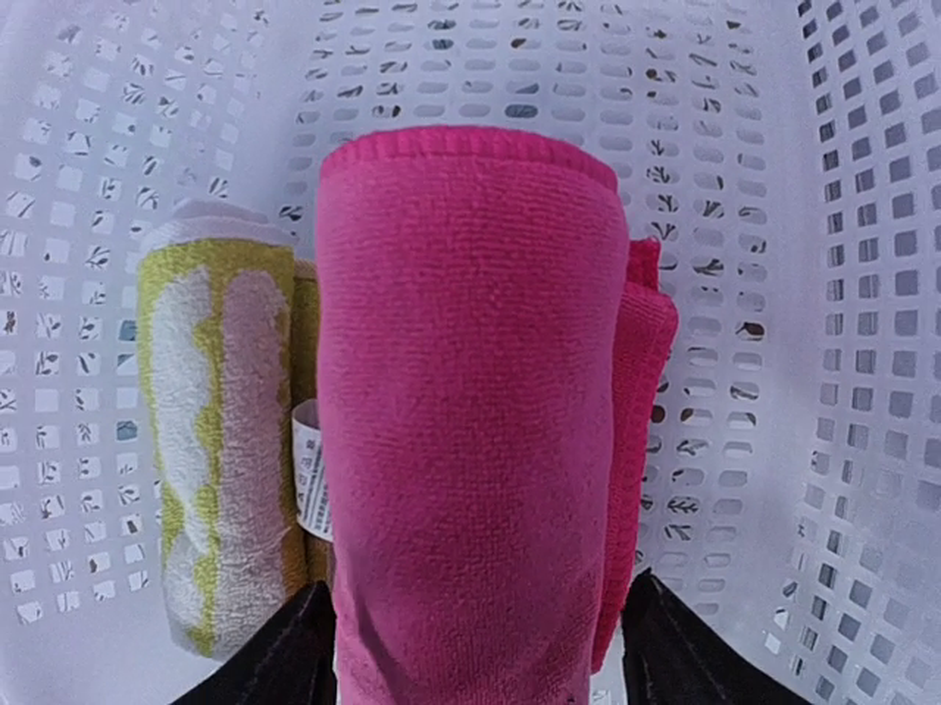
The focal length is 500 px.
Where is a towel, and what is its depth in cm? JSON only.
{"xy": [472, 243], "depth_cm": 7.8}
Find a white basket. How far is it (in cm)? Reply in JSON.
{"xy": [766, 128], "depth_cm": 14.1}
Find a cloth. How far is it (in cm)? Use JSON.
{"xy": [644, 334], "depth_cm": 11.5}
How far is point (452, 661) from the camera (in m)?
0.084
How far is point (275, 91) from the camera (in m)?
0.164
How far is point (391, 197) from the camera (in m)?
0.080
